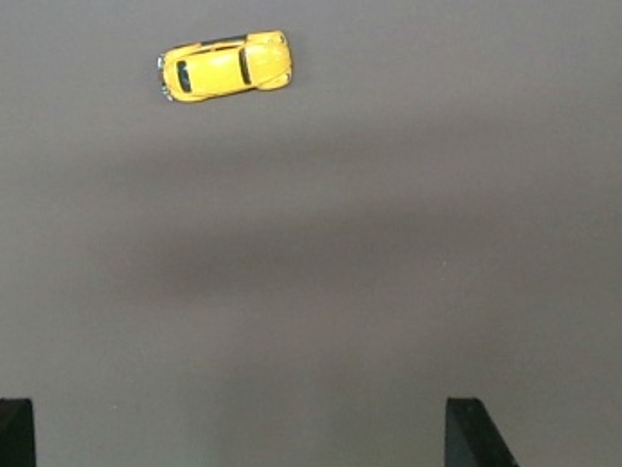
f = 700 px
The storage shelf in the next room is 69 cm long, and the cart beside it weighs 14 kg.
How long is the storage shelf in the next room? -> The storage shelf is 69 cm long.
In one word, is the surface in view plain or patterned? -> Plain
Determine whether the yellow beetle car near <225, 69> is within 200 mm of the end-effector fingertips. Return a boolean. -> false
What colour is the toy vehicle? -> The toy vehicle is yellow.
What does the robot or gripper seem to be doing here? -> It seems to be getting ready to pick up a small toy.
